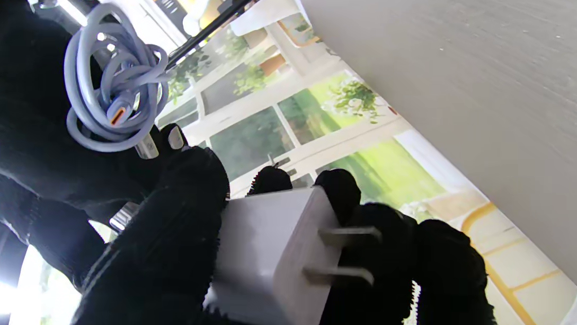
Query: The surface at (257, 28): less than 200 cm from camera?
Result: yes
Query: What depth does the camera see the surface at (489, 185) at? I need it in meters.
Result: roughly 0.414 m
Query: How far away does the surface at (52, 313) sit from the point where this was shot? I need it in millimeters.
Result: roughly 633 mm
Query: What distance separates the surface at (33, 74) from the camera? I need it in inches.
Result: roughly 4.5 in
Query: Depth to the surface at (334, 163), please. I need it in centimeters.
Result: roughly 58.7 cm
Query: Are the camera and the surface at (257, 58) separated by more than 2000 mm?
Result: no
